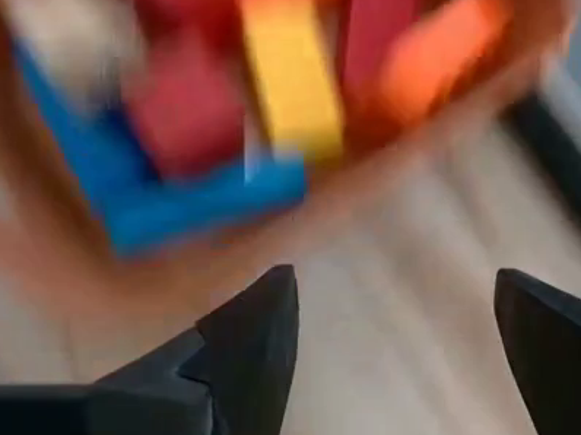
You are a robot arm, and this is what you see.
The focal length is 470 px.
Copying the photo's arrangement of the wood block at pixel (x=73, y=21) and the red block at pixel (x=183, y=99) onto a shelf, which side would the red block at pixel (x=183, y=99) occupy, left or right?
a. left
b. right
b. right
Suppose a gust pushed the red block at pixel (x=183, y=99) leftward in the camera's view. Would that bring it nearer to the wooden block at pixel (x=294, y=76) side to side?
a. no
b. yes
a. no
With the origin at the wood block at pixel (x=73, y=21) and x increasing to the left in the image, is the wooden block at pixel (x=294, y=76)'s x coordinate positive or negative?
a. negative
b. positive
a. negative
